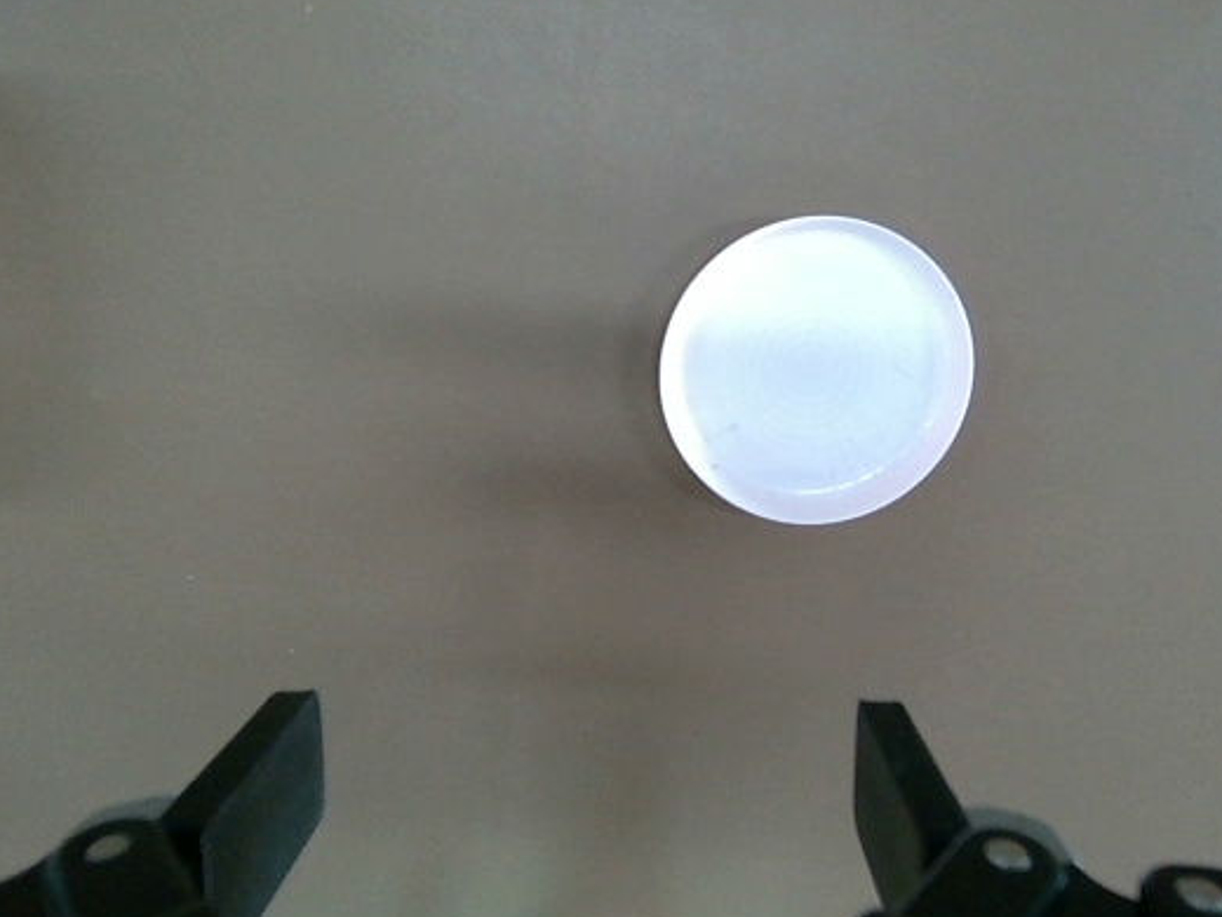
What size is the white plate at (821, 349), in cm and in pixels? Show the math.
True size ≈ 18.4 cm
Opposite edges: (661, 370), (971, 370)
Size in the image = 971 - 661 = 310 px
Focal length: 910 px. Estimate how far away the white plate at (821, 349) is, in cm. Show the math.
Distance = focal length · true size / size in the image = 910 · 18.4 / 310 = 54.0 cm
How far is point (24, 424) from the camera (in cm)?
54.0
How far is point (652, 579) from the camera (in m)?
0.57
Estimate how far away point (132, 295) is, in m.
0.53
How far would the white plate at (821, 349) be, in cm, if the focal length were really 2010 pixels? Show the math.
Distance = focal length · true size / size in the image = 2010 · 18.4 / 310 = 119.3 cm
